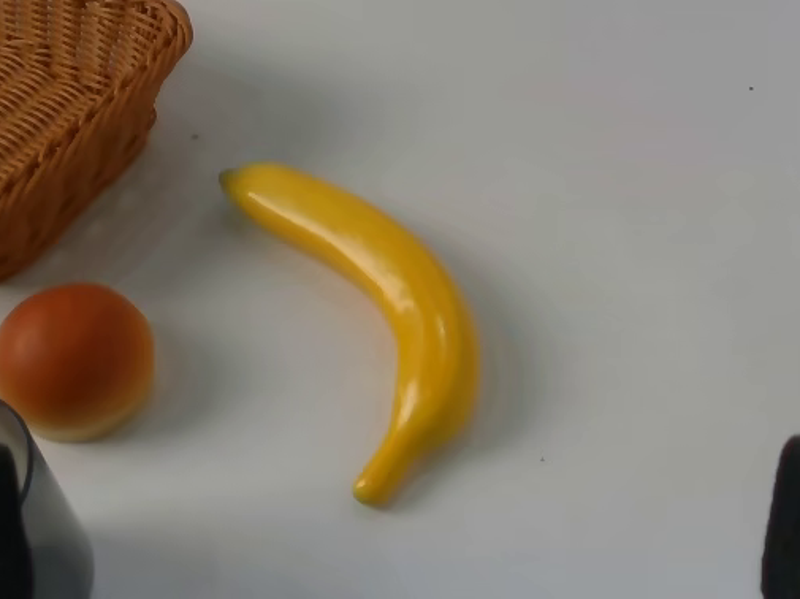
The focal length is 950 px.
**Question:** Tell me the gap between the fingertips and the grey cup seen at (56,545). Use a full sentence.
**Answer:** Distance from the claw tips to the grey cup seen at (56,545) is estimated at 24.5 centimeters.

